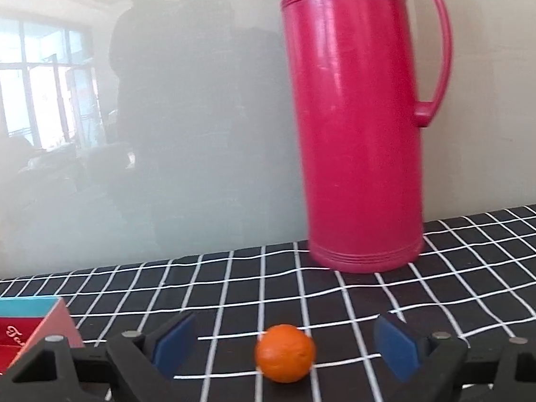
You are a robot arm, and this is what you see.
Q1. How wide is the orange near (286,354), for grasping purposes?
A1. It's about 3.8 cm across.

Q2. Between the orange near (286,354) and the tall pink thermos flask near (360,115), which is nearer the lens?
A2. The orange is nearer the lens.

